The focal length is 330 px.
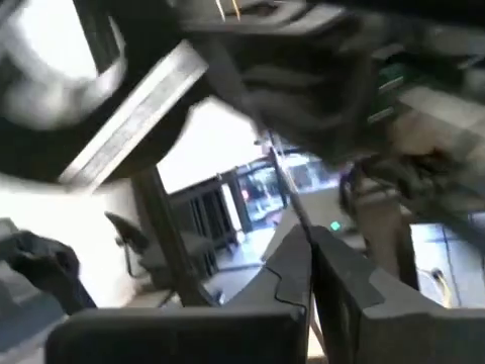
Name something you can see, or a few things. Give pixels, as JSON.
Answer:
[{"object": "thin cord", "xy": [300, 208]}]

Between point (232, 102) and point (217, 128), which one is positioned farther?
point (217, 128)

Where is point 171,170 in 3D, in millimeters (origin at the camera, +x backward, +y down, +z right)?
(-2735, -94, -569)

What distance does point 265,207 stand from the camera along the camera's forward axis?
11.556 feet

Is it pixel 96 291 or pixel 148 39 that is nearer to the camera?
pixel 148 39

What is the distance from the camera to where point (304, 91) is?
0.108 m

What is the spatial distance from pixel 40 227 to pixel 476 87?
2936 mm

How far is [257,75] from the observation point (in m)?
0.107

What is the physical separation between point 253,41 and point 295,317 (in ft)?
0.293

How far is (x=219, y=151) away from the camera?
9.812ft

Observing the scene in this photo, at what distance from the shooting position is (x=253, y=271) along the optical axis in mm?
2889

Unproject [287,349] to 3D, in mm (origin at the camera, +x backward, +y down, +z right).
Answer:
(-35, 18, 5)

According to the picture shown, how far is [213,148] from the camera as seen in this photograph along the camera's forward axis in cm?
295.5

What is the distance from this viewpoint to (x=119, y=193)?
3.102 m

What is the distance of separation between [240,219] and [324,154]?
3.406 metres

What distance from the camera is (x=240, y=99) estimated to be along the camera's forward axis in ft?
0.355

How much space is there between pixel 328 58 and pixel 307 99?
0.015 meters
